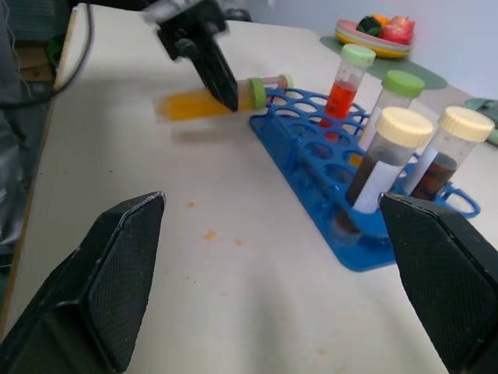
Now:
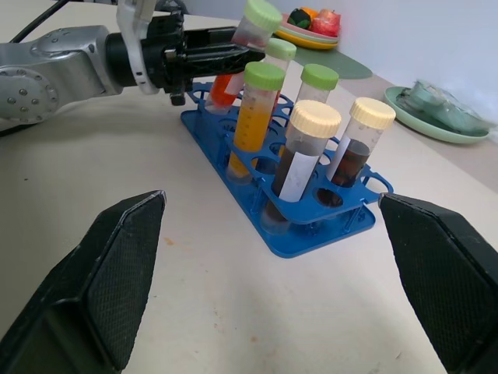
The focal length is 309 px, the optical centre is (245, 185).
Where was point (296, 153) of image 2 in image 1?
[379, 162]
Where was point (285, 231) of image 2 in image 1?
[355, 243]
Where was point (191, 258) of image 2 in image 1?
[258, 261]
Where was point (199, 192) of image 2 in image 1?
[266, 196]
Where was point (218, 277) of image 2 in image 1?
[285, 284]
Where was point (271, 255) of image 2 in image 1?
[339, 267]
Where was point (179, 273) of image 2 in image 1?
[247, 275]
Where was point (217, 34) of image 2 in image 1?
moved
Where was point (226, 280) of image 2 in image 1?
[294, 287]
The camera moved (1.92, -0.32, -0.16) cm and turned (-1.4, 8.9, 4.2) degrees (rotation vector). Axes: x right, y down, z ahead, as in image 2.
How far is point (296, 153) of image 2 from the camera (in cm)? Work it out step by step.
In image 1: (379, 162)
Lens distortion: small
With the camera's turn undone = (379, 162) rotated by (1.4, -8.9, -4.2) degrees = (323, 148)
Disparity in x = 323 - 296 = 27 px
Pixels from centre = 323 - 245 = 78 px
Depth = (focal length × move right - pixels from centre × move ahead) / disparity = (309 × 1.92 - 78 × (-0.16)) / 27 = (593.28 - (-12.48)) / 27 = 605.76 / 27 = 22.4 cm
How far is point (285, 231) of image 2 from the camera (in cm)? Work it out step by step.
In image 1: (355, 243)
Lens distortion: small
With the camera's turn undone = (355, 243) rotated by (1.4, -8.9, -4.2) degrees = (307, 227)
Disparity in x = 307 - 285 = 22 px
Pixels from centre = 307 - 245 = 62 px
Depth = (focal length × move right - pixels from centre × move ahead) / disparity = (309 × 1.92 - 62 × (-0.16)) / 22 = (593.28 - (-9.92)) / 22 = 603.2 / 22 = 27.4 cm
